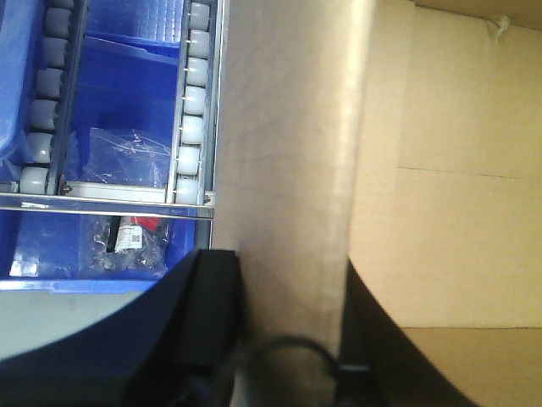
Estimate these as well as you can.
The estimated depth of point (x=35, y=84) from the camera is 431 mm.
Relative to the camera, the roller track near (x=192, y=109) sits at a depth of 461 mm.
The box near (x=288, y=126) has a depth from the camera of 84 mm.
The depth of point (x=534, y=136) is 369 mm.
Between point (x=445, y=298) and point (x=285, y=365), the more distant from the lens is point (x=445, y=298).
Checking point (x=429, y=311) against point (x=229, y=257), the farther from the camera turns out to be point (x=429, y=311).
